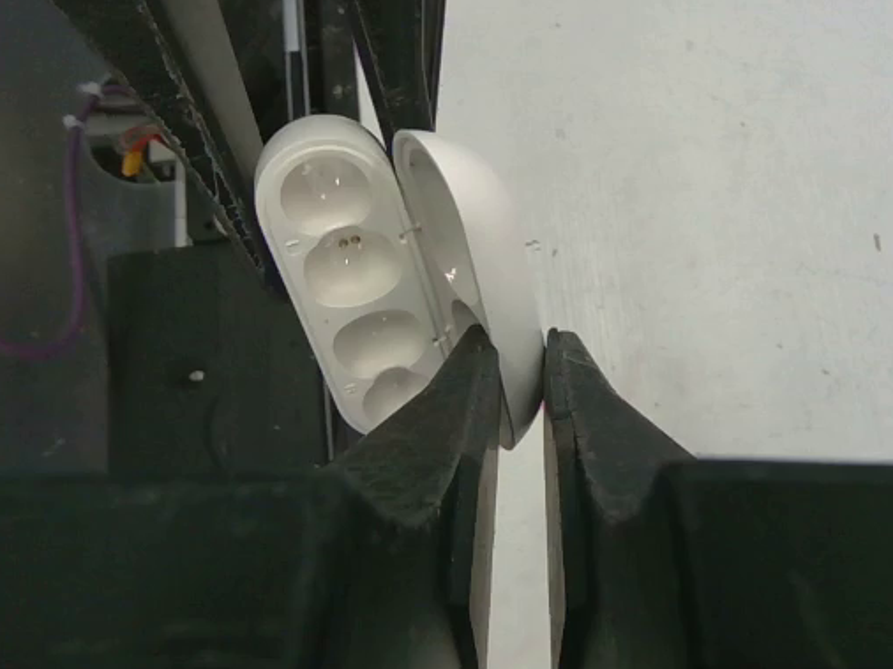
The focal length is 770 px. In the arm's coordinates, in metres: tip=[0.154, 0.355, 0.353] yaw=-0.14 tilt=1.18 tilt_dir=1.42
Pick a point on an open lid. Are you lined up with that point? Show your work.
Open lid: at (479, 246)
Spot straight below the gripper: (520, 346)
Gap right in the picture ≈ -0.008 m
Gap up in the picture ≈ 0.011 m
Picture right, in the arm's axes = (cos(yaw), sin(yaw)) = (cos(-0.14), sin(-0.14)) = (0.990, -0.140)
Picture up, in the arm's axes = (-sin(yaw), cos(yaw)) = (0.140, 0.990)
Move = gap right × picture right + gap up × picture up = -0.008 × (0.990, -0.140) + 0.011 × (0.140, 0.990) = (-0.006, 0.012) m
New position = tip + move = (0.154, 0.355) + (-0.006, 0.012) = (0.148, 0.367) m
Distance to move = √((-0.006)² + 0.012²) = 0.013 m
Lined up (within 0.02 m)? 0.013 < 0.02, so yes
